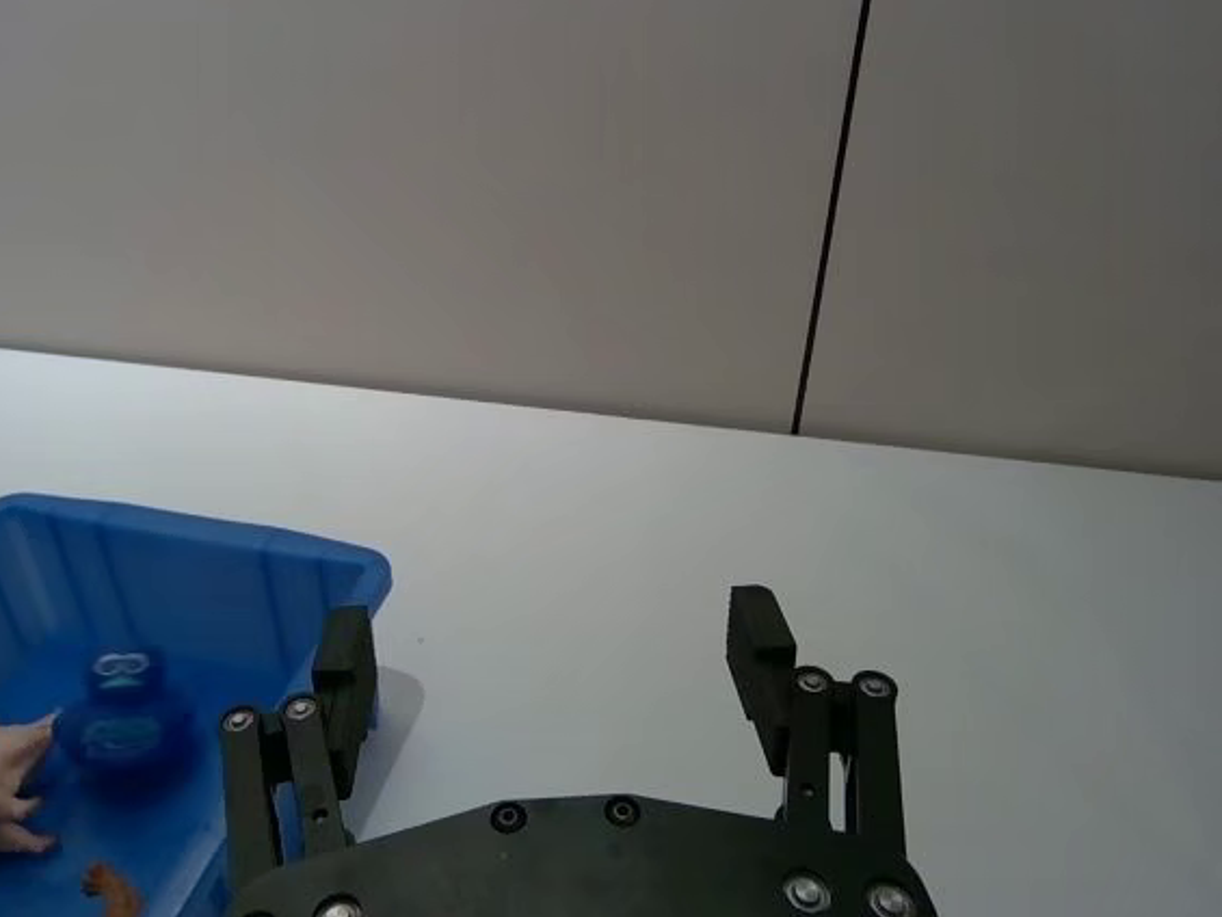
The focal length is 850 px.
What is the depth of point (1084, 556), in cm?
43.0
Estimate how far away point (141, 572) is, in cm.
34.7
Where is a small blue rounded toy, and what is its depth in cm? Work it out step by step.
Pixel: (133, 725)
Endpoints: (63, 712), (191, 712)
Size in the image = 191 - 63 = 128 px
Actual size ≈ 4.6 cm
Depth = focal length × actual size / size in the image = 850 × 4.6 / 128 = 30.5 cm
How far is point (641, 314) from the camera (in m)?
0.52
